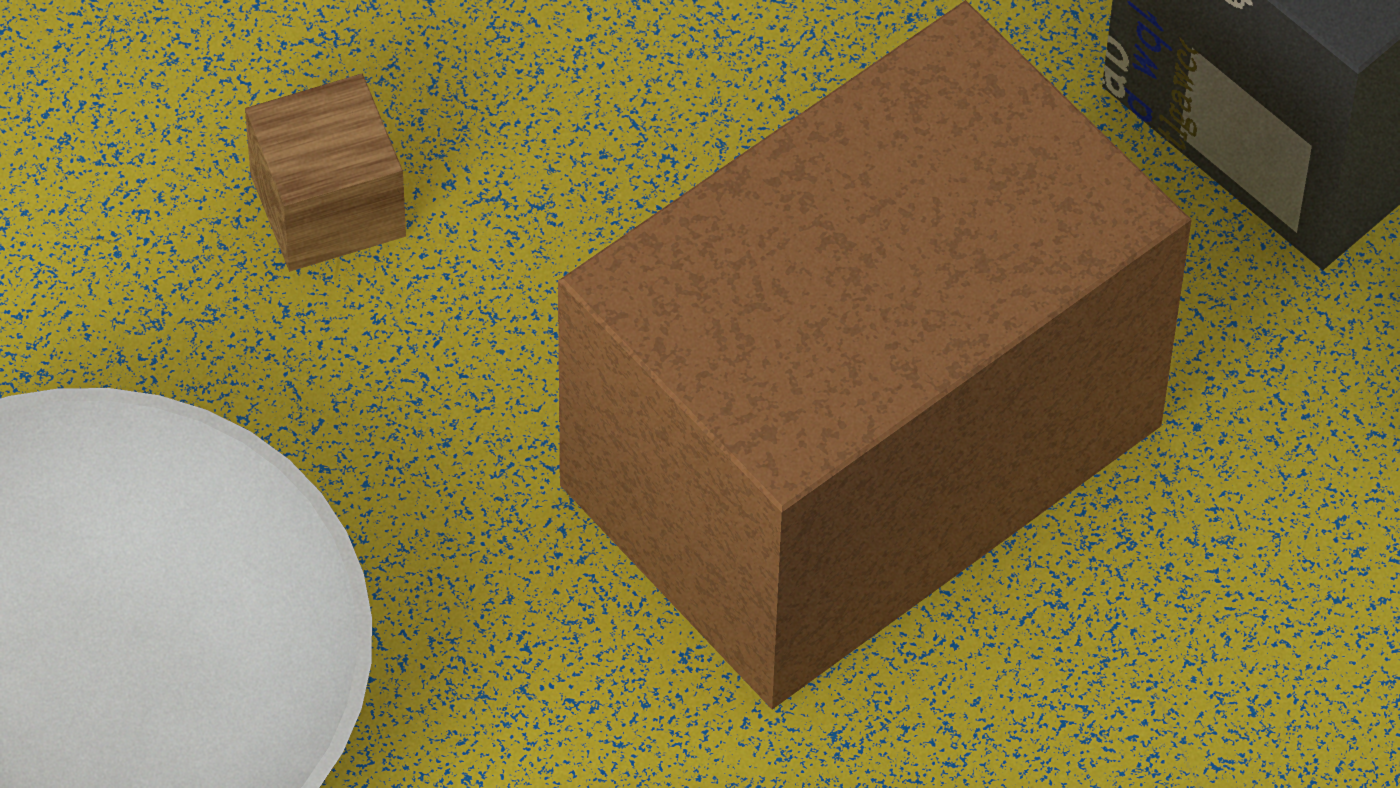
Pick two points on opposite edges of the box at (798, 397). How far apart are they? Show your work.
Real size: about 13.5 cm
Edge pixels: (608, 536), (1127, 158)
Apparent size = sqrt((1127 - 608)^2 + (536 - 158)^2) = 642 px
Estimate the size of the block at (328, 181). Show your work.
Real size: about 3.6 cm
Edge pixels: (302, 91), (350, 252)
Apparent size = sqrt((350 - 302)^2 + (252 - 91)^2) = 168 px
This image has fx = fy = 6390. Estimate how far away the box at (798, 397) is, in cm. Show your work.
Distance = focal length * real size / apparent size = 6390 * 13.5 / 642 = 134.4 cm
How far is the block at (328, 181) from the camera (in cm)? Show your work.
Distance = focal length * real size / apparent size = 6390 * 3.6 / 168 = 136.9 cm
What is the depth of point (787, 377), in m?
1.248
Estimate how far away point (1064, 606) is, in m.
1.315
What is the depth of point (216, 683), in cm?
129.9
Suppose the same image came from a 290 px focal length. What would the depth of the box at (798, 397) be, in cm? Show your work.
Distance = focal length * real size / apparent size = 290 * 13.5 / 642 = 6.1 cm
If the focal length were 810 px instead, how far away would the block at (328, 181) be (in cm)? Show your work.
Distance = focal length * real size / apparent size = 810 * 3.6 / 168 = 17.4 cm
